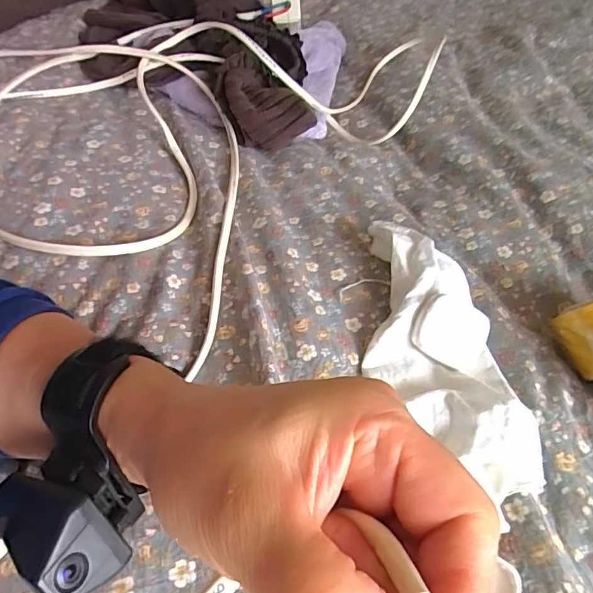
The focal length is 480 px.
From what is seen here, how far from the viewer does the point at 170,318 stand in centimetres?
34.2

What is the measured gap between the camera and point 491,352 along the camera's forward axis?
1.206 feet

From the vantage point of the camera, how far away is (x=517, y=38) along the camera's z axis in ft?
2.293

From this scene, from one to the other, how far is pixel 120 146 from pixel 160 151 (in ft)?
0.129

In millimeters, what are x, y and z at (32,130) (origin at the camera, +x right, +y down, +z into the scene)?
(-269, -169, 468)

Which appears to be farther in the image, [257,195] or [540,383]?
[257,195]

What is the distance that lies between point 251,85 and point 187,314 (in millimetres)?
283

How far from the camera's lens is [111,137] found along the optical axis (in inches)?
18.81

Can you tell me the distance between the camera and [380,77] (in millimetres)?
615

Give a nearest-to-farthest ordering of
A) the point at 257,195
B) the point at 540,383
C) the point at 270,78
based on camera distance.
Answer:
the point at 540,383
the point at 257,195
the point at 270,78

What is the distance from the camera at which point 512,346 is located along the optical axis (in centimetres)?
36.8

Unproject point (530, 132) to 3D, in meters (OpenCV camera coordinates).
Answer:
(0.255, -0.182, 0.539)

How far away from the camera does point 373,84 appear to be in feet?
2.020

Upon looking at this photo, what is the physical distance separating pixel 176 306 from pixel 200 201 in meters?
0.128

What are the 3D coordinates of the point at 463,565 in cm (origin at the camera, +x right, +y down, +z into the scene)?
(4.0, 6.4, 12.4)

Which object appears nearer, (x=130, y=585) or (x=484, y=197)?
(x=130, y=585)

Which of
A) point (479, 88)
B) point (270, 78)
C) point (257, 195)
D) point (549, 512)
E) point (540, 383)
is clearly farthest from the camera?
point (479, 88)

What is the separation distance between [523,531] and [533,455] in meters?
0.043

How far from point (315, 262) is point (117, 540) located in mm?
263

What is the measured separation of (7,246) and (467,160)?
0.433 metres

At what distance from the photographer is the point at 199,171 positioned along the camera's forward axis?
1.498 feet

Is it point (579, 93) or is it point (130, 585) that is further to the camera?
point (579, 93)

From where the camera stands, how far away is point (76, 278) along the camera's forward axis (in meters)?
0.361
